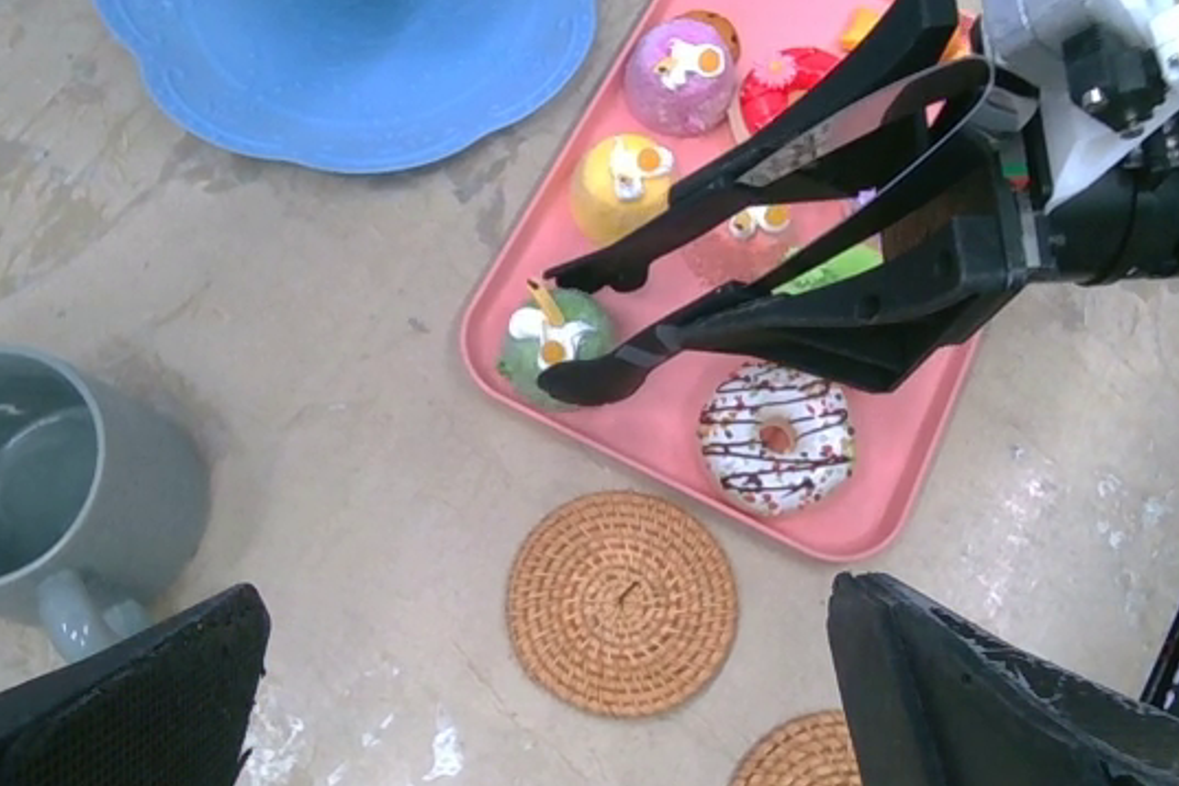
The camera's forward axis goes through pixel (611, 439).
Question: Write the position of the purple cupcake relative to the camera as x, y, z, in cm, using the axes x right, y forward, z up.
Answer: (3.1, 44.8, 17.4)

